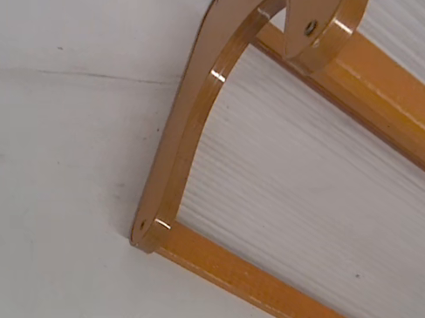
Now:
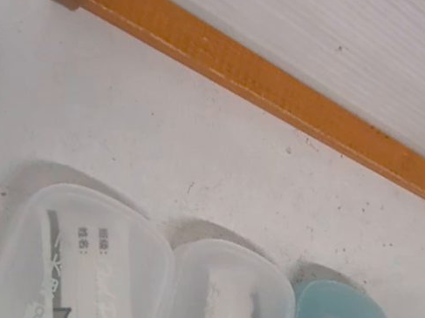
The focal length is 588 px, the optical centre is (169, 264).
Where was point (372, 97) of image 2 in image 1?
[386, 313]
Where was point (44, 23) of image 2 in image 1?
[126, 261]
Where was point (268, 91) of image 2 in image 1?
[296, 313]
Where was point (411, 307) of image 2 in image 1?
out of view
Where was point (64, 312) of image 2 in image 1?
out of view
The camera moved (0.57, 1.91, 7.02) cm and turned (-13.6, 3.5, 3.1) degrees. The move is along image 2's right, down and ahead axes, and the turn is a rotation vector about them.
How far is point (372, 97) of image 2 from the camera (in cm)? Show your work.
In image 1: (386, 313)
Lens distortion: small, but non-square pixels can throw off triangulation
Estimated depth ~ 35.9 cm
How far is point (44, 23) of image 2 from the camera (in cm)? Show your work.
In image 1: (126, 261)
Lens distortion: small, but non-square pixels can throw off triangulation
Estimated depth ~ 25.7 cm
